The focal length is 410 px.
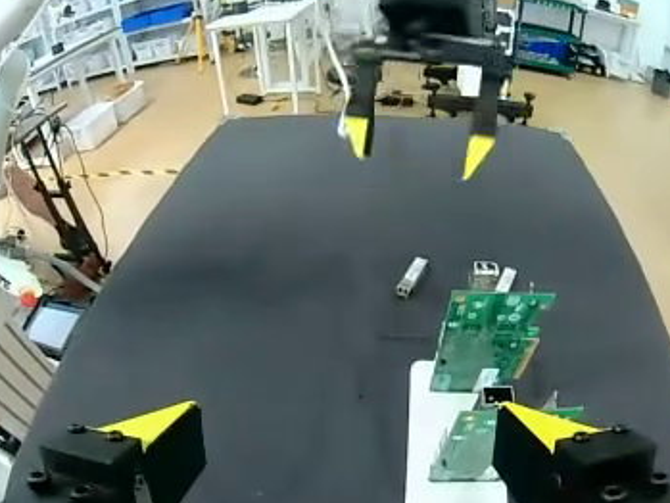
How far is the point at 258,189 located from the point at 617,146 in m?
2.580

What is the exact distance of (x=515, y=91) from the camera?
9.103 ft

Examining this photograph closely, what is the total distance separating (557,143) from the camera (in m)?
0.653

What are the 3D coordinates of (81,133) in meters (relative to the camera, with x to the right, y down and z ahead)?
(-1.884, -0.882, 2.491)

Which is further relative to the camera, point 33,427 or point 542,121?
point 542,121

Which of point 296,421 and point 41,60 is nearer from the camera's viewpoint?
point 296,421

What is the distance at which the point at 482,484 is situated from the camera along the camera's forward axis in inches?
10.26

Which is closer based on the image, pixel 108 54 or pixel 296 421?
pixel 296 421

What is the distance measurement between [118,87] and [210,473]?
3576 millimetres

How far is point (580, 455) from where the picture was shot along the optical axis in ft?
0.189

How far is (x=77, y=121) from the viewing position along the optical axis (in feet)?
8.419

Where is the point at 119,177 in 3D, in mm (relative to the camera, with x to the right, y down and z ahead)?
(-1320, -459, 2213)

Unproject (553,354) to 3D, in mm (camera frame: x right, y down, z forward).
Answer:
(212, 99, 345)

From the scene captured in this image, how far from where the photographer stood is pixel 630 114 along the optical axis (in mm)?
2567

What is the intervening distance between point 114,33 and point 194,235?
362.7 cm

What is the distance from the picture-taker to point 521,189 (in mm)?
546

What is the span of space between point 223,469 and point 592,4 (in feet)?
15.979

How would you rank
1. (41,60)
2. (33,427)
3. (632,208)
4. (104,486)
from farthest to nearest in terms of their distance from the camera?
(41,60) → (632,208) → (33,427) → (104,486)

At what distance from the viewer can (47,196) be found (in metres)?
1.365

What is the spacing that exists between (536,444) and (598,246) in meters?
0.482

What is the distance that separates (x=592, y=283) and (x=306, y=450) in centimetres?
36.4

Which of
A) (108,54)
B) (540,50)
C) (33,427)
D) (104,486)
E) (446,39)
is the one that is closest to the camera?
(104,486)

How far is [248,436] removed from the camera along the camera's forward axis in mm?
311
